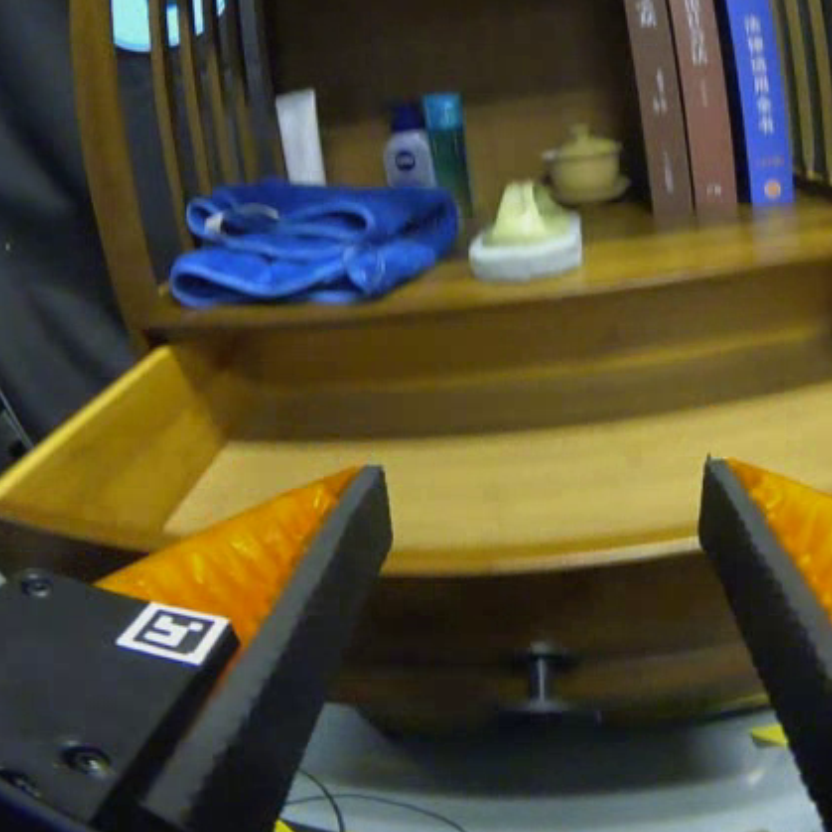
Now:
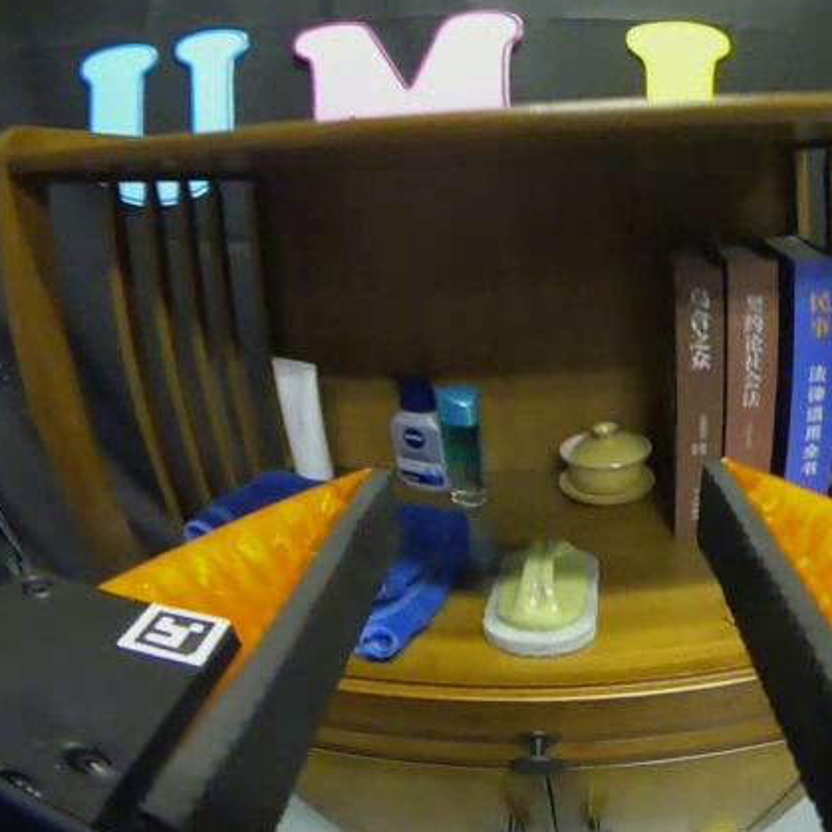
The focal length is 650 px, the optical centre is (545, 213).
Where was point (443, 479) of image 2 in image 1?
[433, 185]
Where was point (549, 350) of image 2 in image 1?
[523, 78]
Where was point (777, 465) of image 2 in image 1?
[734, 125]
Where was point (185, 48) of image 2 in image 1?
out of view
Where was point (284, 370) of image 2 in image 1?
[286, 106]
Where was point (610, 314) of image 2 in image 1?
[575, 43]
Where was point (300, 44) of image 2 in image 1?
out of view
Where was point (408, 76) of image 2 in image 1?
out of view
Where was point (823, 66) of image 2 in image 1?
out of view
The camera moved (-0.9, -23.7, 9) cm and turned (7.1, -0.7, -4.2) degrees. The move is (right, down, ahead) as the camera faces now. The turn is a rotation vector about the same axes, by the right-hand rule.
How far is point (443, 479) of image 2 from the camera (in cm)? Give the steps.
Same point in image 1: (433, 185)
Lens distortion: too large to triangulate
Estimated depth ≈ 57.0 cm
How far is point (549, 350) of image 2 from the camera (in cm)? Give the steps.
Same point in image 1: (523, 78)
Lens distortion: too large to triangulate
Estimated depth ≈ 62.5 cm
